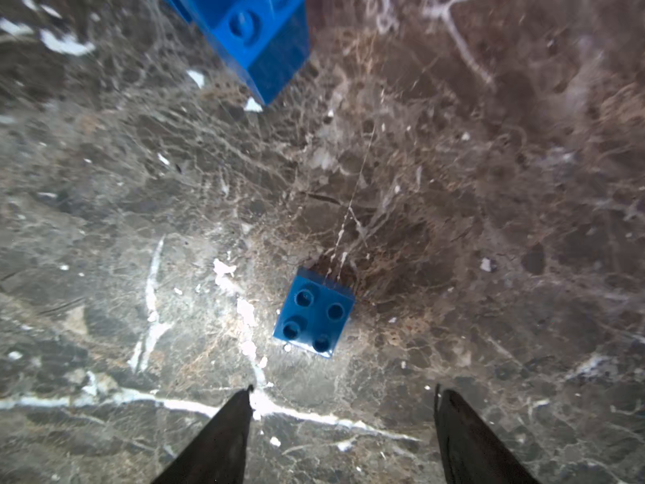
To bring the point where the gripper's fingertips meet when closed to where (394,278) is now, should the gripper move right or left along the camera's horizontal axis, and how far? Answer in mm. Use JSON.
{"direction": "right", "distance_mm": 34}

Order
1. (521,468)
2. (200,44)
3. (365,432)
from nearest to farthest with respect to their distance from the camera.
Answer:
(521,468) → (200,44) → (365,432)

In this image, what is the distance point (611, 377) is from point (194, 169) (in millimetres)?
279

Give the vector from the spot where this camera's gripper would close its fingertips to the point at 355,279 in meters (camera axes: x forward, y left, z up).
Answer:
(0.057, -0.011, 0.033)

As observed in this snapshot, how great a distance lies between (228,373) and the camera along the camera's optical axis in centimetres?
15.7

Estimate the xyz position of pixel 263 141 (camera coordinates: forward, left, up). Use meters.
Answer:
(0.142, 0.030, 0.047)

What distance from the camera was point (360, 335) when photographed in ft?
0.508

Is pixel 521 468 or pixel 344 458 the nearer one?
pixel 521 468

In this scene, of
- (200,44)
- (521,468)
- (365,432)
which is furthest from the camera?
(365,432)

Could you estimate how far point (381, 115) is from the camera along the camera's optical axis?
14.1 centimetres

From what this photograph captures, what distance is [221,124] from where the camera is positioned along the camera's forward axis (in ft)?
0.462

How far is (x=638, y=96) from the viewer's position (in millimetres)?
140

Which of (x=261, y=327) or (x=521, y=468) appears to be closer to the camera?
(x=521, y=468)

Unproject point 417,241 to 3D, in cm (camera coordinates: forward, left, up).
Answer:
(14.9, -5.4, 0.0)

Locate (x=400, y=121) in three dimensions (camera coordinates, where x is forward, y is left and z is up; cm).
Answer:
(14.1, -4.1, 5.9)

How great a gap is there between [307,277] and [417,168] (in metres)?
0.080

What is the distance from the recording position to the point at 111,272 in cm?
14.9

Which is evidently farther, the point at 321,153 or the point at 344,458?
the point at 344,458

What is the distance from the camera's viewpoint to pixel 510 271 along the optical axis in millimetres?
151

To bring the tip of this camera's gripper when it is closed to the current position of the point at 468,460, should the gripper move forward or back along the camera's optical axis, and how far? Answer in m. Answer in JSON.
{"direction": "back", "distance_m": 0.029}

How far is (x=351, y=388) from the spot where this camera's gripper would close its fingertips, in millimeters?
72

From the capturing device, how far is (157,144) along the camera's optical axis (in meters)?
0.142

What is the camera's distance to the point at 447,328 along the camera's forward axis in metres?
0.155

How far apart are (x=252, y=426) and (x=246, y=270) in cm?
7.7

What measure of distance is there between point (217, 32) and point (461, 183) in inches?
5.06

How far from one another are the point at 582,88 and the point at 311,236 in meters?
0.167

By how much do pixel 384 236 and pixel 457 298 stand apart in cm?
5.6
